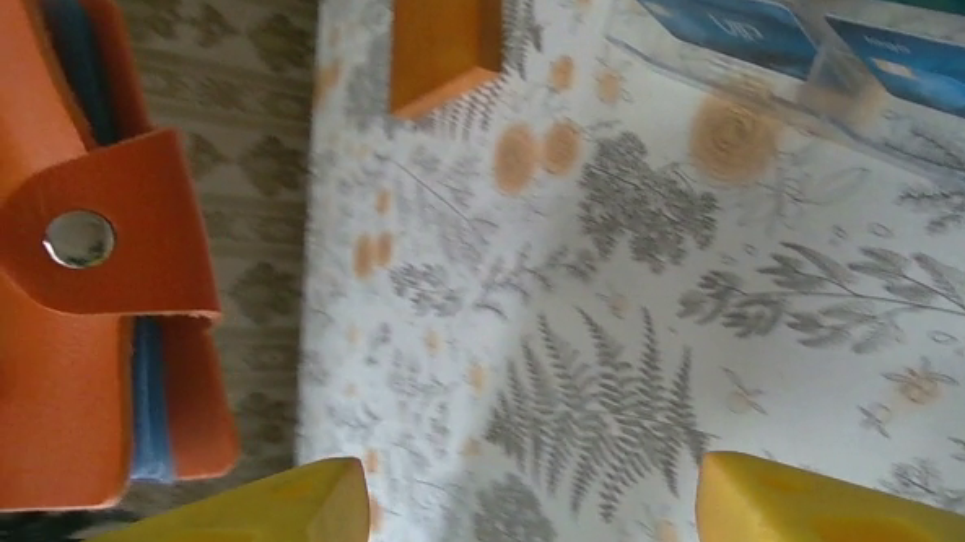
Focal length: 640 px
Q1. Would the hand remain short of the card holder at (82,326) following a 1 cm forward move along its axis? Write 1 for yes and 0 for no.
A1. 1

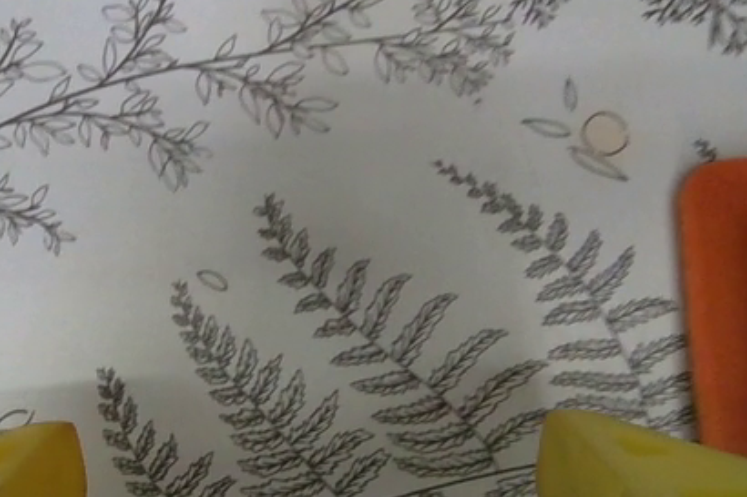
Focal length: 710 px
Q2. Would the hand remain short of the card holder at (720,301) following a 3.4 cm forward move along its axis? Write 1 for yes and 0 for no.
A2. 0

